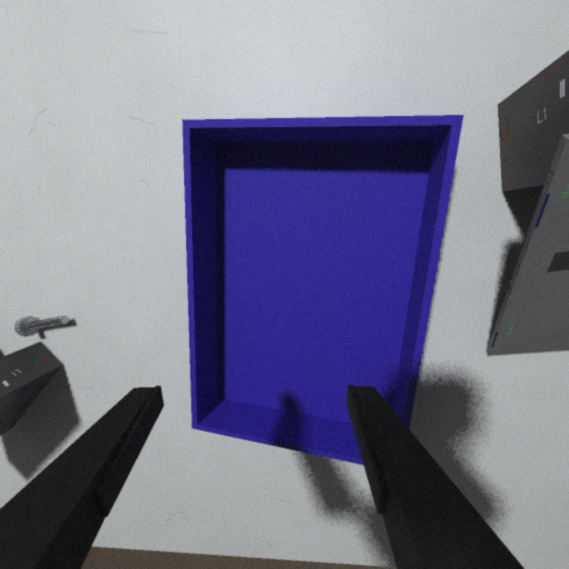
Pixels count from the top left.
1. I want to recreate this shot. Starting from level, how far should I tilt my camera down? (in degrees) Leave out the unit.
72
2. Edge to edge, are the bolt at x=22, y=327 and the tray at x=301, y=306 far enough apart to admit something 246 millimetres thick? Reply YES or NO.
NO
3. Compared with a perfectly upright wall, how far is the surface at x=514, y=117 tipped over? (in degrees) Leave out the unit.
0
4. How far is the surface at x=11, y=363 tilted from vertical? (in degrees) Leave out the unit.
0
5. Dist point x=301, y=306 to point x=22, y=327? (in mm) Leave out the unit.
265
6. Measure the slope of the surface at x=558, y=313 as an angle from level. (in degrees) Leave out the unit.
33
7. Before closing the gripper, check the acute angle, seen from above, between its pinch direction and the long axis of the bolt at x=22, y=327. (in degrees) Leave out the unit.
13
